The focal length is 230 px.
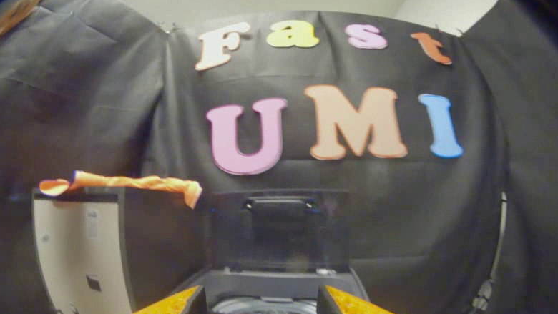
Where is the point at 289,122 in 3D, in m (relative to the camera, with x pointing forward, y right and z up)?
(0.811, 0.036, 0.139)

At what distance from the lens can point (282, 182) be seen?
77.8 cm

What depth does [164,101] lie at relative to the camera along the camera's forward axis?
0.96 meters

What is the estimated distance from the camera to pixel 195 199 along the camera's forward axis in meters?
0.47

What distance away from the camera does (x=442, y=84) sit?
2.490 feet

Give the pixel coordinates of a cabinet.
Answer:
(84, 266)

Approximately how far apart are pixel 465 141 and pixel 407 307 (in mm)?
748

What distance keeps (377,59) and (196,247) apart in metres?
0.99

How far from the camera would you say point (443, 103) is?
0.74 metres

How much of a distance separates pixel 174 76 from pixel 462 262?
1.53 meters

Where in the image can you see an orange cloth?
(124, 184)

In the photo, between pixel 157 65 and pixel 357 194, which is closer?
pixel 357 194

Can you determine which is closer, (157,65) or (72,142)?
(72,142)

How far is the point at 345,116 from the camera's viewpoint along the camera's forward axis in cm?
78.6

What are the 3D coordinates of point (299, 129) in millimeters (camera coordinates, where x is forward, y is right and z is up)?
(800, 70, 108)

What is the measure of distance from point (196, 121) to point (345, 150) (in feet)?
1.89

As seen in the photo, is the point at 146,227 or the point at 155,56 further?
the point at 155,56

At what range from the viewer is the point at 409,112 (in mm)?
754

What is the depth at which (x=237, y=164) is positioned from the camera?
81.0cm
